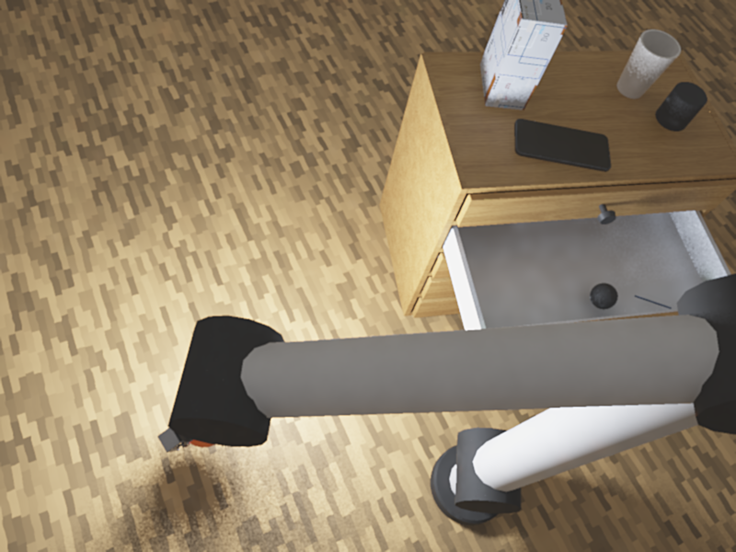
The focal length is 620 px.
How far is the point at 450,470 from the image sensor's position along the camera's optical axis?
1.073 meters

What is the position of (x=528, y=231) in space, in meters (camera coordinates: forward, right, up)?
(1.066, 0.278, 0.077)

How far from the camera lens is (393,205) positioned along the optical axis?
4.120 ft

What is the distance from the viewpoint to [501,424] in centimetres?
116.4

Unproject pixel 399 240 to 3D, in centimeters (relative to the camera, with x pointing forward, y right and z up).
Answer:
(122.9, 6.3, 7.1)

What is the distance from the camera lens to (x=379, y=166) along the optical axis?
142.6 centimetres

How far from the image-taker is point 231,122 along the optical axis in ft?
4.673

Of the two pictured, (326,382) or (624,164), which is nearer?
(326,382)

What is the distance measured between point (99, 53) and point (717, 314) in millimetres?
1443

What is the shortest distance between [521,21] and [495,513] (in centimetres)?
77.9

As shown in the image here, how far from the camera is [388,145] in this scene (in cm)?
145.9

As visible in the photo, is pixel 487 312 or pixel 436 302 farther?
pixel 436 302

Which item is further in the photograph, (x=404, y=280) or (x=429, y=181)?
(x=404, y=280)

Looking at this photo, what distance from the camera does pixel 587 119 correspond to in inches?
38.88

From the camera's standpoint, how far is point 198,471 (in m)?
1.045

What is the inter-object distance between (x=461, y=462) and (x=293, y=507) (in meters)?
0.296

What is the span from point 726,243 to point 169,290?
1270 millimetres
